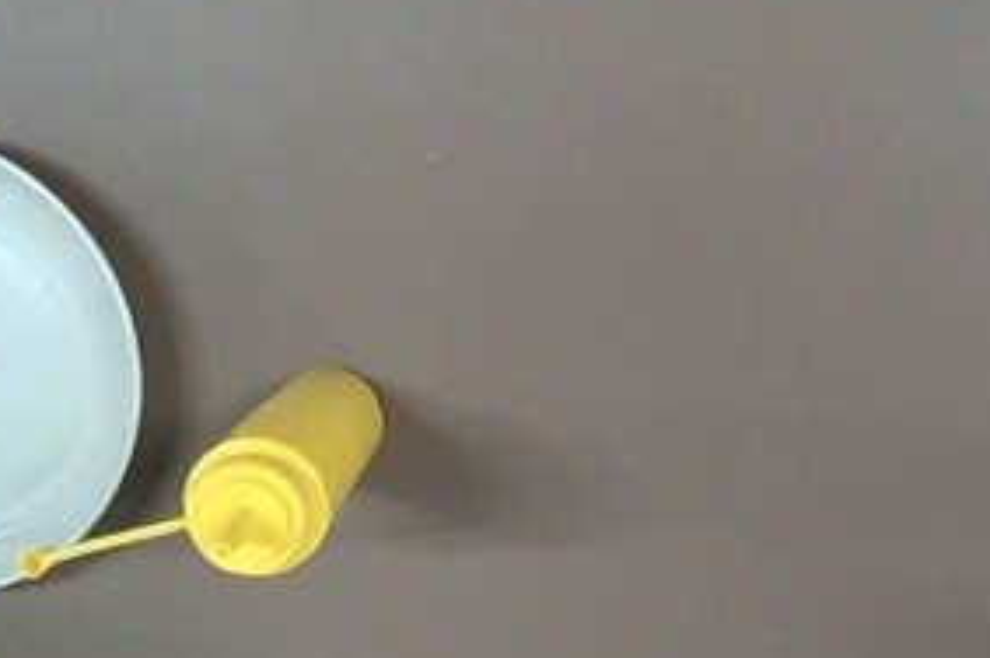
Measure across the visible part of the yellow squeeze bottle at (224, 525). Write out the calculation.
True span ≈ 4.1 cm
Opposite edges: (189, 471), (258, 576)
Span in pixels = √((258 − 189)² + (576 − 471)²) = 126 px
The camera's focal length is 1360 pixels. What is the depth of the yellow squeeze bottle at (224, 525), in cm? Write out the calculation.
Depth = focal length × true span / span in pixels = 1360 × 4.1 / 126 = 44.3 cm
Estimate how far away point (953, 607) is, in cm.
58.9
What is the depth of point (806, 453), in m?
0.576
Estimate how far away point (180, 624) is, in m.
0.601
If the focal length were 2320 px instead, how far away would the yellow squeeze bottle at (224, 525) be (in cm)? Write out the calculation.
Depth = focal length × true span / span in pixels = 2320 × 4.1 / 126 = 75.5 cm
